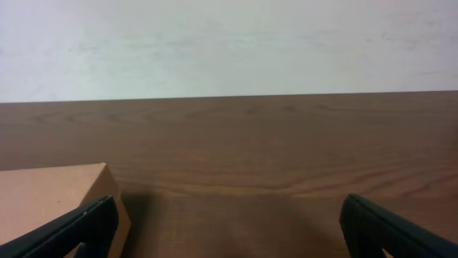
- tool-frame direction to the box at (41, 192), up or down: down
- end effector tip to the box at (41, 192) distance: 0.196 metres
